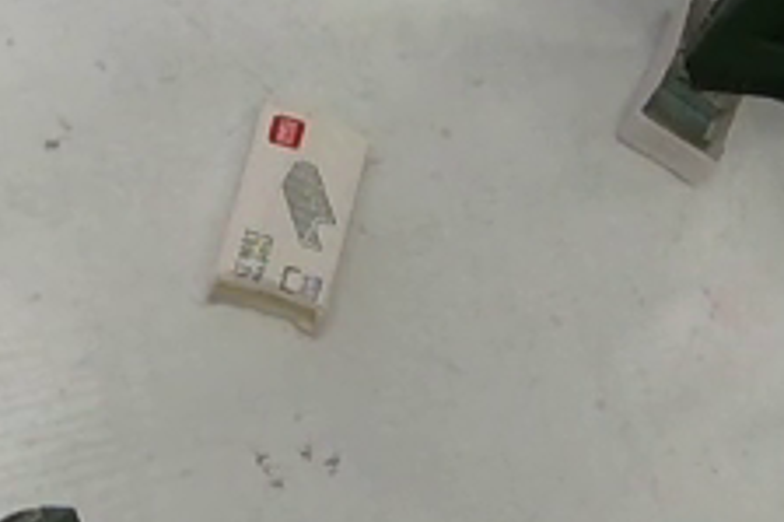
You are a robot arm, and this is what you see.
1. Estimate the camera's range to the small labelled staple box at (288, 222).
Depth: 35.1 centimeters.
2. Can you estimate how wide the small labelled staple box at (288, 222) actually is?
roughly 2.9 centimeters
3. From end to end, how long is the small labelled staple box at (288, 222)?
I'd put the small labelled staple box at (288, 222) at 5.3 centimeters.
